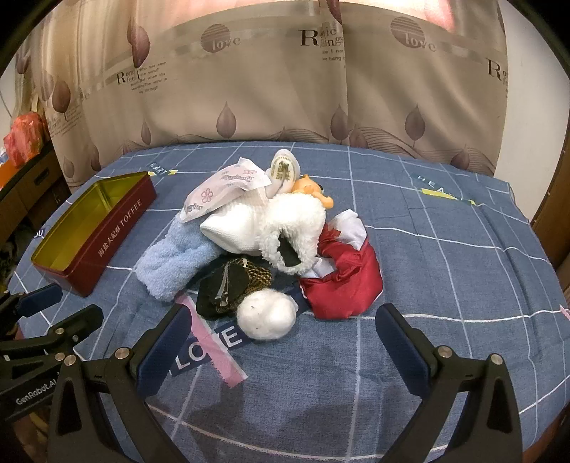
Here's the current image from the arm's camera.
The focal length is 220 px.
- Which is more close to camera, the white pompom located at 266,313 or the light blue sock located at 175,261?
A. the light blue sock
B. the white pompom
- B. the white pompom
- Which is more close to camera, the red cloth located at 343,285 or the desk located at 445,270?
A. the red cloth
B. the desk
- A. the red cloth
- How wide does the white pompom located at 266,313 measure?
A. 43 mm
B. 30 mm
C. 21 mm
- A. 43 mm
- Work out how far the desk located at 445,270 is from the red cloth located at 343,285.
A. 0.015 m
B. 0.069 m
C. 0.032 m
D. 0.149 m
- D. 0.149 m
